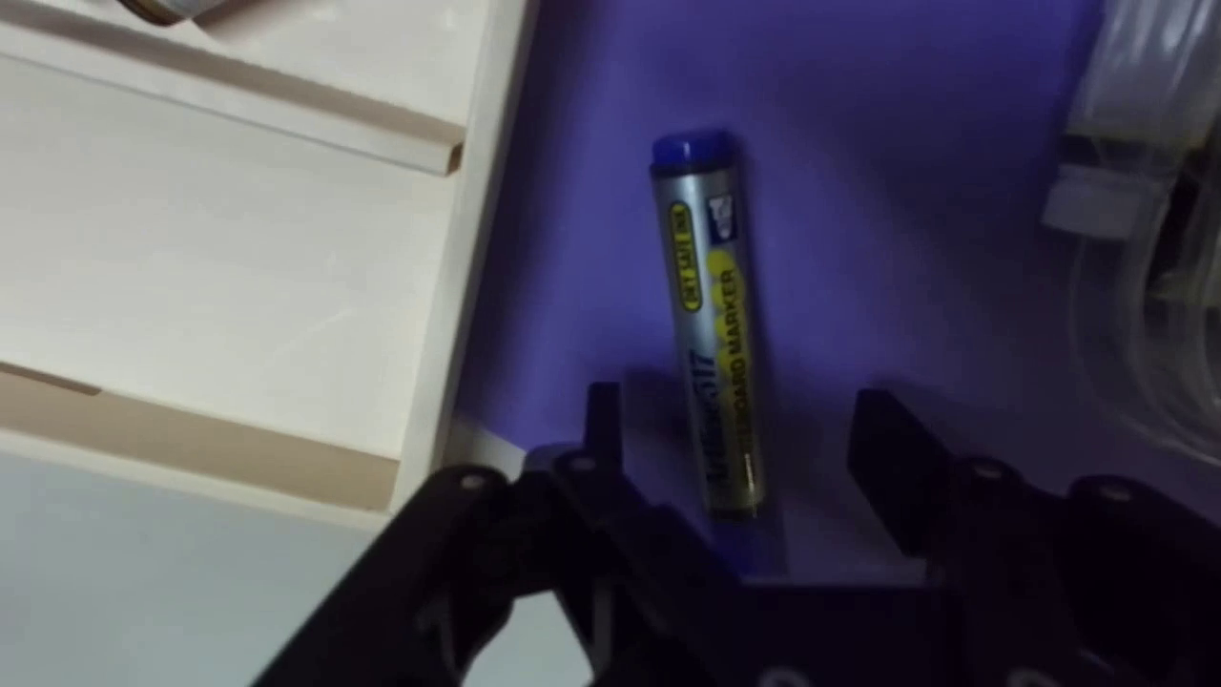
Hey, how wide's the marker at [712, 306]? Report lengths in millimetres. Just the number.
18
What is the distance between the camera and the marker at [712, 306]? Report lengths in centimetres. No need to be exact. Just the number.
15
